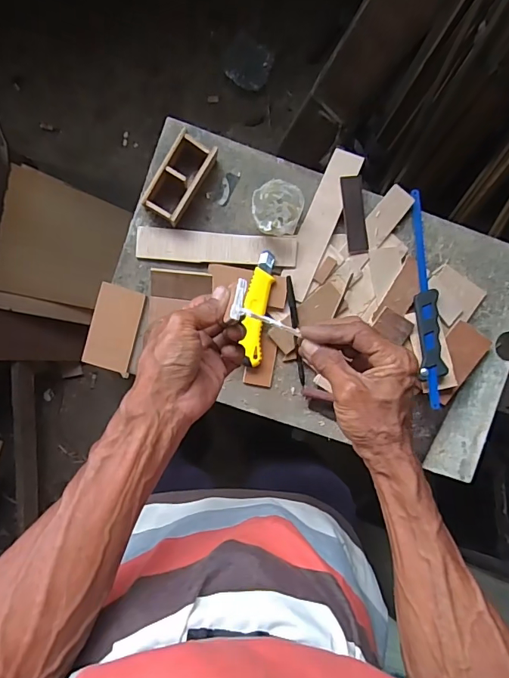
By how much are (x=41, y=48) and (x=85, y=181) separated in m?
0.338

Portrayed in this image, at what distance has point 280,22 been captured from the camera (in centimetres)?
114.3

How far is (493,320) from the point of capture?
25.63 inches

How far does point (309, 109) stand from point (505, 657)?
34.88 inches

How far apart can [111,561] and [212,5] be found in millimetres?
1265

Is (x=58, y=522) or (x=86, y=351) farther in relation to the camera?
(x=86, y=351)

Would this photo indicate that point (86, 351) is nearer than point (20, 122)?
Yes

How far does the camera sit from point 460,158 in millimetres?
1025

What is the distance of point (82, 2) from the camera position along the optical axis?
113.0 centimetres

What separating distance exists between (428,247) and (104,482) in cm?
53.0

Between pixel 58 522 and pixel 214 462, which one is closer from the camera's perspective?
pixel 58 522

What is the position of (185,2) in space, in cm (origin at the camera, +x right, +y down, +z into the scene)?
(-16.7, -81.5, 110.5)

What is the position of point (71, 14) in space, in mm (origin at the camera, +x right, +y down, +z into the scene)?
(-456, -808, 1137)

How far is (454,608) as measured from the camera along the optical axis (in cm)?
31.4

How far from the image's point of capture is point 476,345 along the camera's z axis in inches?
25.04

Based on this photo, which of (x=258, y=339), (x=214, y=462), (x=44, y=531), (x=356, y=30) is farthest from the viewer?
(x=214, y=462)

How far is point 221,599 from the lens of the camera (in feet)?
1.076

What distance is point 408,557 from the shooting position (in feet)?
1.107

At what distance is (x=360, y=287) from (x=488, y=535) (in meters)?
0.731

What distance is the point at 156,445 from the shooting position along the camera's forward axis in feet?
1.094

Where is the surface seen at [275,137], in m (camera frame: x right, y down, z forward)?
(0.054, -0.518, 1.168)

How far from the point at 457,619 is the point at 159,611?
20.9cm

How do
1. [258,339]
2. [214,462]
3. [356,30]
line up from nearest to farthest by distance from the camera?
[258,339] < [356,30] < [214,462]
